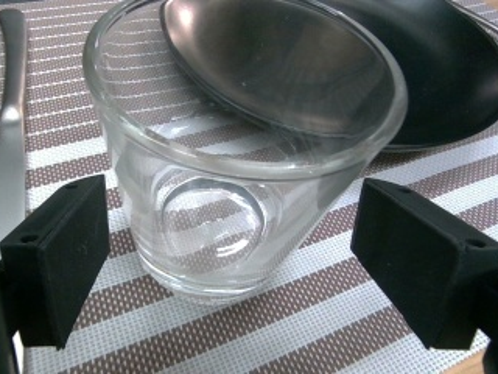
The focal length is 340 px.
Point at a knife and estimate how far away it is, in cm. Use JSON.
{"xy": [0, 198], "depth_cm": 14.5}
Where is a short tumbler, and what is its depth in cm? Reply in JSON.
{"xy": [231, 183], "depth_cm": 6.3}
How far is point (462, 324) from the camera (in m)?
0.069
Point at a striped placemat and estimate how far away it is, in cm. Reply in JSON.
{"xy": [321, 324], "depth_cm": 12.7}
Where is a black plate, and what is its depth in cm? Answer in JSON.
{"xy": [448, 56], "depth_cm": 21.6}
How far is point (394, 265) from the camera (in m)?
0.082
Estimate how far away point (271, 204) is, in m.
0.069
